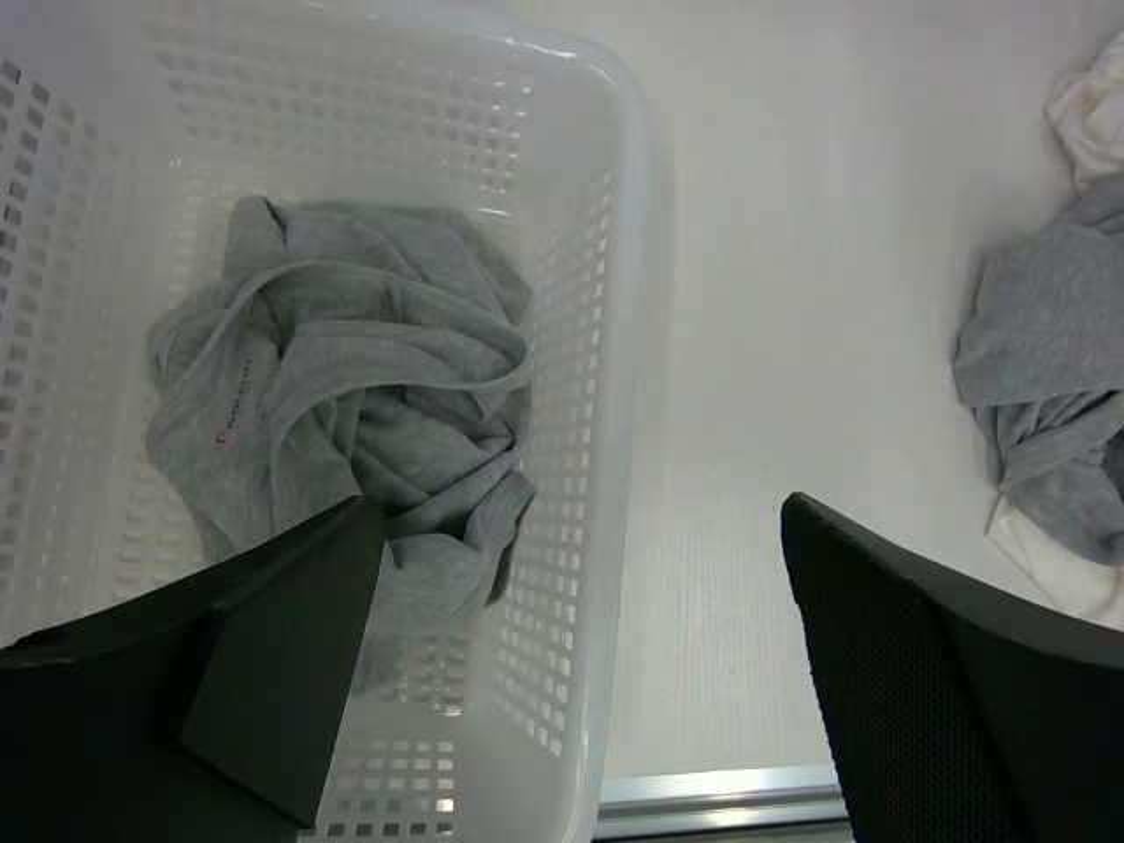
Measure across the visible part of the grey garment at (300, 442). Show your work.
Physical size ≈ 15.1 cm
Opposite edges: (146, 440), (518, 447)
Size in the image = √((518 − 146)² + (447 − 440)²) = 372 px
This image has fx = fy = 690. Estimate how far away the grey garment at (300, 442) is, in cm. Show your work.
Depth = focal length × physical size / size in the image = 690 × 15.1 / 372 = 28.0 cm
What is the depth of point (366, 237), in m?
0.312
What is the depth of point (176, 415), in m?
0.270
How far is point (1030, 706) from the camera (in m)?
0.066
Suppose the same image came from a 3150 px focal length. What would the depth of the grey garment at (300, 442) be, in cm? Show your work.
Depth = focal length × physical size / size in the image = 3150 × 15.1 / 372 = 127.9 cm
